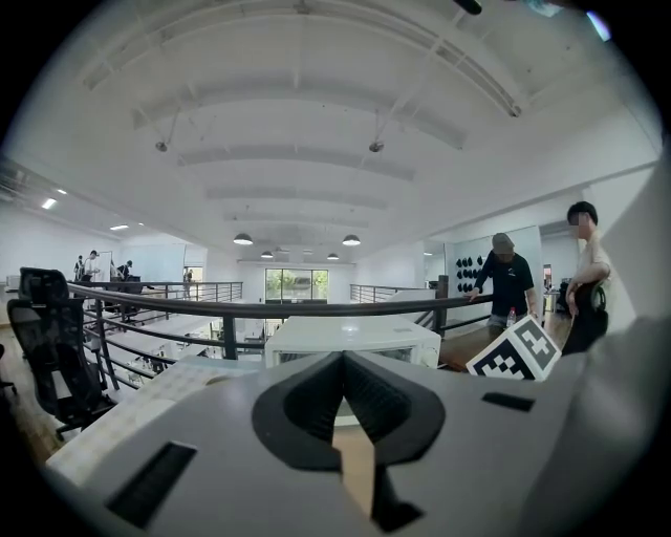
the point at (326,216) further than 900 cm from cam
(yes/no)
No.

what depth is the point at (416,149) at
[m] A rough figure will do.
About 2.40 m from the camera.

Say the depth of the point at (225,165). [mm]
2699 mm or so.

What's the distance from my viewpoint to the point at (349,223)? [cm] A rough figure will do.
About 535 cm from the camera.

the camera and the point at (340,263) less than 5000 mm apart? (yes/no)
No.

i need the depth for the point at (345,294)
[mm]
7161 mm, roughly.

